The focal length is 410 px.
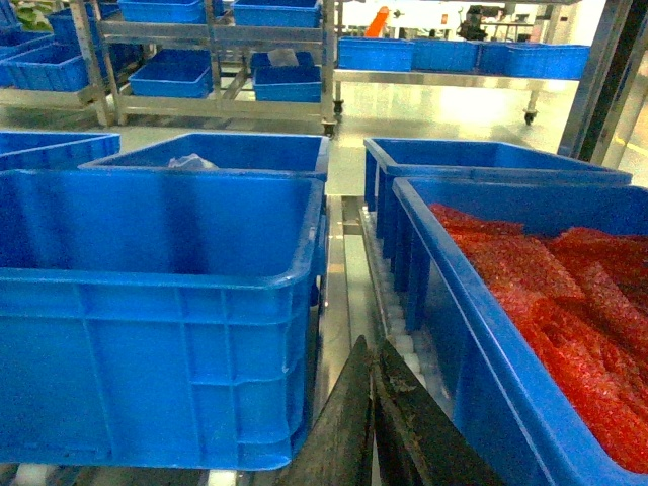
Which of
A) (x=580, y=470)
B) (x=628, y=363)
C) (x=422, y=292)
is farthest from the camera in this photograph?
(x=422, y=292)

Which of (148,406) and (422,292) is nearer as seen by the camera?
(148,406)

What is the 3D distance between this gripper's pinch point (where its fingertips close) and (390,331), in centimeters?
45.0

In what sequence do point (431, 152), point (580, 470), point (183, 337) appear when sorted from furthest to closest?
point (431, 152) → point (183, 337) → point (580, 470)

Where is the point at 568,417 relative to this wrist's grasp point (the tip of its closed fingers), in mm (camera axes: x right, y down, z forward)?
(91, 47, 70)

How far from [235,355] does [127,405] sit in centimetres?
9.4

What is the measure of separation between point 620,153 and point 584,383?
31.12 inches

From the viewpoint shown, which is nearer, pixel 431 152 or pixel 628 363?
pixel 628 363

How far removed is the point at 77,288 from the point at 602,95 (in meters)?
1.04

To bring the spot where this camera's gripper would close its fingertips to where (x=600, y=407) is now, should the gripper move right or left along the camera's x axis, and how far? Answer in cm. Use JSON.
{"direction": "right", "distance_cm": 16.6}

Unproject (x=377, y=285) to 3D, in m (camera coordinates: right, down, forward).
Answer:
(0.076, 0.054, 0.669)

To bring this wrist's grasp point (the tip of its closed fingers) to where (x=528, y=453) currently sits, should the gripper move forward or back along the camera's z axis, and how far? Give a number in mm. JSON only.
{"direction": "forward", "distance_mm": 106}

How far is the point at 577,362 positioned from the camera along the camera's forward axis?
28.4 centimetres

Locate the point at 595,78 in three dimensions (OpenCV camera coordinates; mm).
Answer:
(576, -378, 885)

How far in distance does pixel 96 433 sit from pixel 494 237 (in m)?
0.47

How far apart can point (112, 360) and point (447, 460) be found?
0.905 feet

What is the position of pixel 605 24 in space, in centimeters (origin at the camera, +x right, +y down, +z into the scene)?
(54.4, -45.0, 80.6)

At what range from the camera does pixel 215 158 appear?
1.03 metres

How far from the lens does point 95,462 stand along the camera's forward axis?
311 millimetres

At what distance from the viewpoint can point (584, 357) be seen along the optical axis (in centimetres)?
29.0

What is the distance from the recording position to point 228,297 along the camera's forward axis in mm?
258

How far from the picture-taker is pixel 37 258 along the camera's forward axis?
0.60m

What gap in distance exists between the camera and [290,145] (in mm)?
1029

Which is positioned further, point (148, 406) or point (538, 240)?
point (538, 240)

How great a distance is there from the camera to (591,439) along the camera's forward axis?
0.16 meters

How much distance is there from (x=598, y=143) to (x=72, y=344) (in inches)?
41.25

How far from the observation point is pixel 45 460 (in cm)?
31.5
